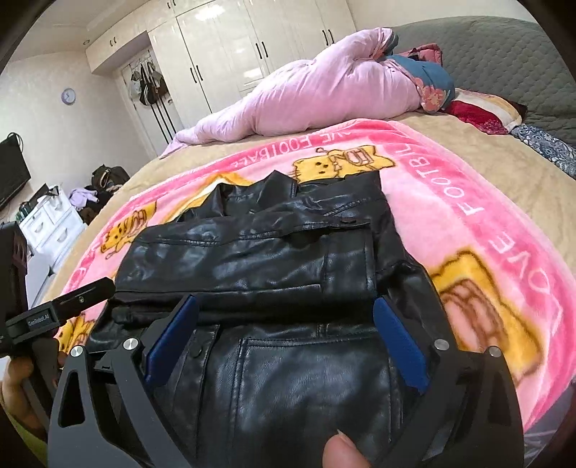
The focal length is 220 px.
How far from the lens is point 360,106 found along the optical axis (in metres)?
0.648

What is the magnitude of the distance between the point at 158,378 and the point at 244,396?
11.1 centimetres

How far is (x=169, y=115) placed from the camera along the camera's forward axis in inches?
100.11

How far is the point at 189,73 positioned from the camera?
185.5 cm

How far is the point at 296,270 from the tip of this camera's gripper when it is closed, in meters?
0.074

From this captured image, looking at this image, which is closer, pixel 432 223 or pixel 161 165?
pixel 432 223

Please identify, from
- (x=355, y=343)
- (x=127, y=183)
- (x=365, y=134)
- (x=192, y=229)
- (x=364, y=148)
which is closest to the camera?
(x=355, y=343)

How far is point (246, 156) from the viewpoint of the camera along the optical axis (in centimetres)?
61.0

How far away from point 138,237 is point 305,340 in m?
0.351

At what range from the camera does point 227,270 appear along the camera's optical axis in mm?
237

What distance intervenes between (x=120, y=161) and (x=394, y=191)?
3.229 m

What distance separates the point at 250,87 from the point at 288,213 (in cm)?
252.7

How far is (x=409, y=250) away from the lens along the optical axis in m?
0.226

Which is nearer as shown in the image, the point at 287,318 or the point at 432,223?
the point at 287,318

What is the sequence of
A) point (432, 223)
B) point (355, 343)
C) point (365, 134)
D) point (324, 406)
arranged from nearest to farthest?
point (324, 406) → point (355, 343) → point (432, 223) → point (365, 134)

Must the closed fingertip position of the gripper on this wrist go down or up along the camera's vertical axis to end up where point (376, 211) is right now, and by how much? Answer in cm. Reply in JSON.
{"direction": "up", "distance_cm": 6.8}

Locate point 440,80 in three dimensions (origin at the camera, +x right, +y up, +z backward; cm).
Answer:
(64.0, 65.2, -56.7)

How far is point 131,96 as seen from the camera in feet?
7.153

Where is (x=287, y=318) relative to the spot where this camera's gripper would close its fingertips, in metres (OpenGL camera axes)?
(0.000, -0.040, -0.068)

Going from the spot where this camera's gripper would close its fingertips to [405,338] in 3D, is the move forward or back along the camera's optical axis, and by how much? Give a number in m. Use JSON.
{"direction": "back", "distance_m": 0.054}

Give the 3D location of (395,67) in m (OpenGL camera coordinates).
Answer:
(0.454, 0.706, -0.631)

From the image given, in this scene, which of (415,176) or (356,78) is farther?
(356,78)

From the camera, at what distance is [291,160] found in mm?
521

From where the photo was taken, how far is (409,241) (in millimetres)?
235

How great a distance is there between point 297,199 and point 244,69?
2526mm

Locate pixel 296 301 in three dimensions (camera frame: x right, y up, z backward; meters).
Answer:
(0.009, -0.057, -0.190)

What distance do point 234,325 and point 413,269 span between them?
0.185 meters
